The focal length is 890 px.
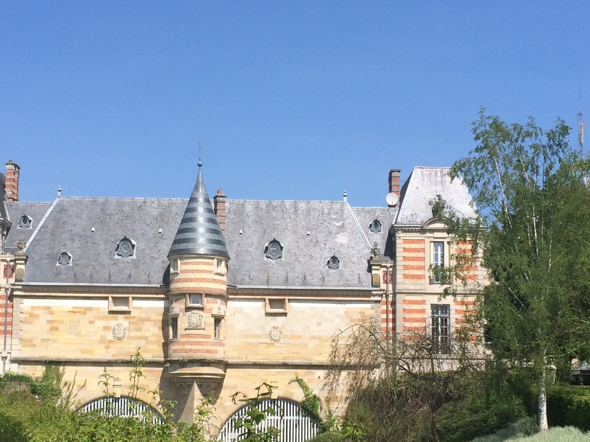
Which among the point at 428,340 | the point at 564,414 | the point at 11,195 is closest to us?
the point at 564,414

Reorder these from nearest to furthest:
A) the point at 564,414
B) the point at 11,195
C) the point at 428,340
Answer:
1. the point at 564,414
2. the point at 428,340
3. the point at 11,195

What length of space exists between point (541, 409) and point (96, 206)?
1991 centimetres

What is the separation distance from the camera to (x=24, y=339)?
3345 cm

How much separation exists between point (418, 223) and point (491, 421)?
401 inches

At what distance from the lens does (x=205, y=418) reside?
10210 mm

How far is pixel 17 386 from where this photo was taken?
31.6 m

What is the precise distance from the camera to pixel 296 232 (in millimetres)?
36502

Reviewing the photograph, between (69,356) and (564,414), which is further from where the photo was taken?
(69,356)

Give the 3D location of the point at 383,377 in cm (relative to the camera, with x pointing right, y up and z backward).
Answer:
(289, -510, -2889)

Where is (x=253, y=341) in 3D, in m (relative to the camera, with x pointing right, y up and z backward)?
(-1.62, -4.69, -34.33)

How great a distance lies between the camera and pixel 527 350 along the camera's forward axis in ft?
78.5

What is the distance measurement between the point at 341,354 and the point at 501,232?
9996 mm

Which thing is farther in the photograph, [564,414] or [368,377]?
[368,377]

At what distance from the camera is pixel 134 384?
11.2 meters

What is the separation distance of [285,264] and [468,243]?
7890mm

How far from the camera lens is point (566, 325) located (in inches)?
942

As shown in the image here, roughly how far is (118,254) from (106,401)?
5.88 meters

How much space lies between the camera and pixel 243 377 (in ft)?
113

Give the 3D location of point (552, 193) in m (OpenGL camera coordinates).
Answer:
(7.15, 0.75, -25.10)

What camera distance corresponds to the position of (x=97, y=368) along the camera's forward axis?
3387cm

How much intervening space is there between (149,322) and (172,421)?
76.2 ft

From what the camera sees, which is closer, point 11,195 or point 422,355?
point 422,355
